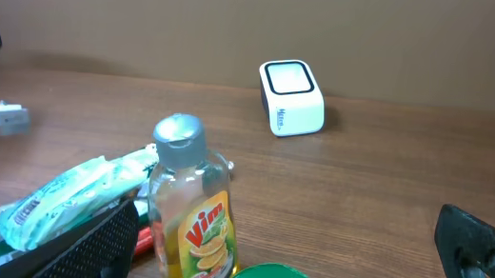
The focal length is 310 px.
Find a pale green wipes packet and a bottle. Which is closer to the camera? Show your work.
Pale green wipes packet: pixel (60, 206), depth ≈ 29.5 cm
Bottle: pixel (189, 207), depth ≈ 20.0 cm
Comparison: 20.0 < 29.5
Closer: bottle
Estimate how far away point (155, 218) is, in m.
0.205
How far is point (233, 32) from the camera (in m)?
0.628
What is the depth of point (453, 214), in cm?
8.6
